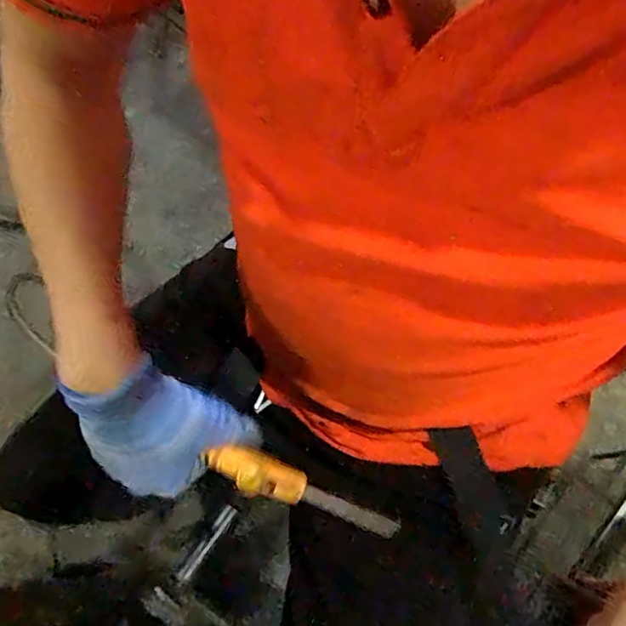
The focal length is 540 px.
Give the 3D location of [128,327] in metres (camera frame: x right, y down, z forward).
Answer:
(-0.115, 0.009, 0.338)

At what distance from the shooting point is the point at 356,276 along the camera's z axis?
271mm

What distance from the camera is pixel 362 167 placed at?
226 mm

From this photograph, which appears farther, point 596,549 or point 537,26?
point 596,549

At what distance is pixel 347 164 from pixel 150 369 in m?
0.182

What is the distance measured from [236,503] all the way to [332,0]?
44.1 centimetres

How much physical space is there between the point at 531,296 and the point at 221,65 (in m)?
0.168

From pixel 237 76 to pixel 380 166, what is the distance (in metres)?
0.074

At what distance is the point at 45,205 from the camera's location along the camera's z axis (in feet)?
1.084

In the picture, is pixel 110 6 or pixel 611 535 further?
pixel 611 535

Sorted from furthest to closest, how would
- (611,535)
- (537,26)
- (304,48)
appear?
(611,535) → (304,48) → (537,26)

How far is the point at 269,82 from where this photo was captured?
0.739 feet

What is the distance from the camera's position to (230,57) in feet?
0.746

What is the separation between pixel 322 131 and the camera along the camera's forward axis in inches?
8.87

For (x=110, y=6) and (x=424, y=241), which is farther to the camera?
(x=110, y=6)

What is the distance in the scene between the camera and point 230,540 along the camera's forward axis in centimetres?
50.5

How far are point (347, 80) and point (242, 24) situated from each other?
0.049 meters

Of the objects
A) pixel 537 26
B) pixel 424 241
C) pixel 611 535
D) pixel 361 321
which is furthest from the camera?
pixel 611 535

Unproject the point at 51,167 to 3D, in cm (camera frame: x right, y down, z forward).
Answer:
(-16.0, -8.9, 33.2)

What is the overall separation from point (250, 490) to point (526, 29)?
0.977ft

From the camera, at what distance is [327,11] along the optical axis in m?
0.190

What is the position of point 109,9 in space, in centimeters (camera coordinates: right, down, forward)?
(-12.5, -18.6, 33.3)

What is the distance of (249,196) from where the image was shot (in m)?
0.290
